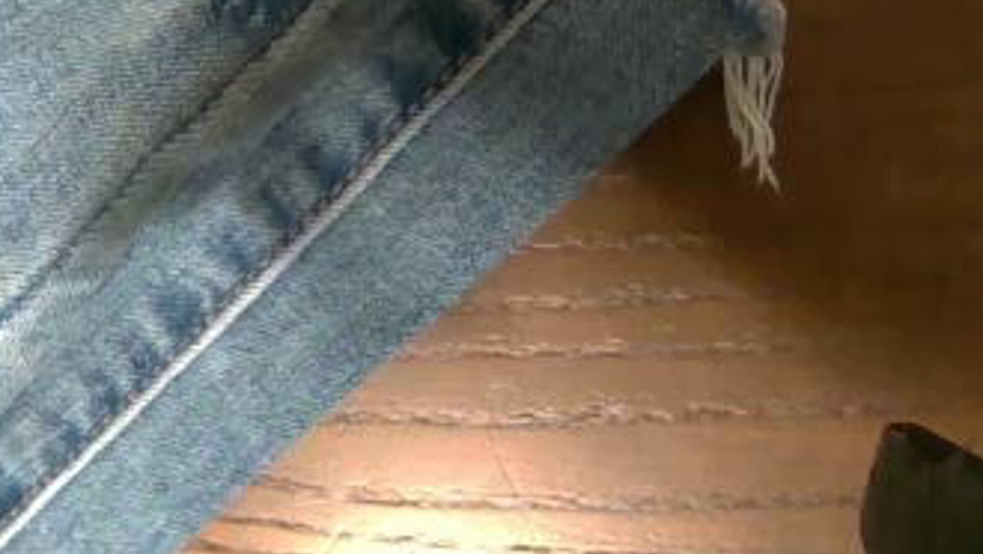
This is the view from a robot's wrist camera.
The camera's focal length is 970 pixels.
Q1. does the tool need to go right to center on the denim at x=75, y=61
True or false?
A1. false

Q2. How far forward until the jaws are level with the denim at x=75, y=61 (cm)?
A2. 7.1

